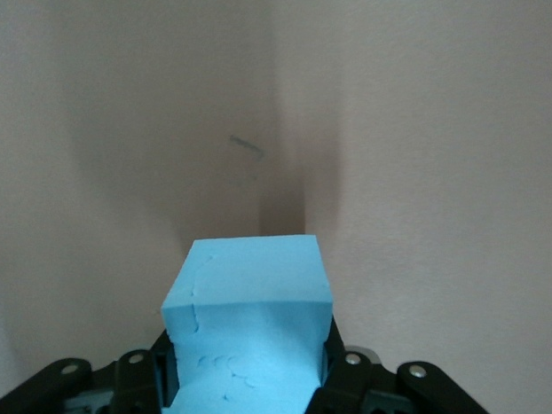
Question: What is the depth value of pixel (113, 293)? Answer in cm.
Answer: It's about 21.3 cm away.

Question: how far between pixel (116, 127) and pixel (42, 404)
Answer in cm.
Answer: Around 13.9 cm.

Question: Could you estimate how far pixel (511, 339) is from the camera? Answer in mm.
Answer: Depth: 198 mm.

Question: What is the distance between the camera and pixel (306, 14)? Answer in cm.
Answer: I'd estimate 16.6 cm.

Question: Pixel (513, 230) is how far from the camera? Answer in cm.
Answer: Pixel (513, 230) sits about 18.3 cm away.

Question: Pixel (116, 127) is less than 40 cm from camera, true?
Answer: yes

